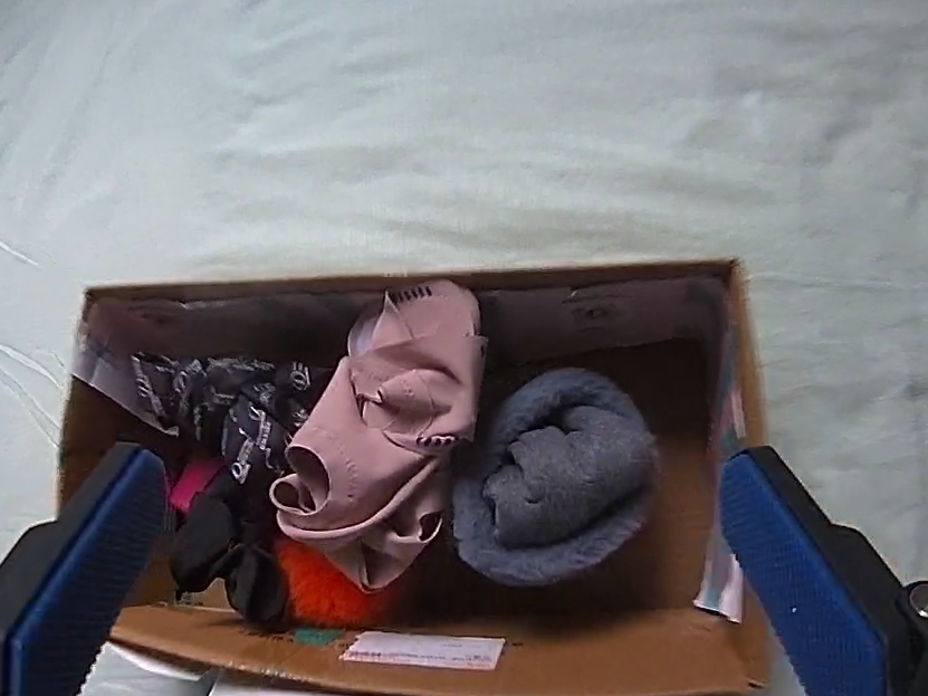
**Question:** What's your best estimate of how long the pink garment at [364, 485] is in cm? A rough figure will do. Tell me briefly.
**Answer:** Roughly 12 centimeters.

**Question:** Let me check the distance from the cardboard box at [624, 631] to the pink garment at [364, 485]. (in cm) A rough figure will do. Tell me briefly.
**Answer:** Around 13 centimeters.

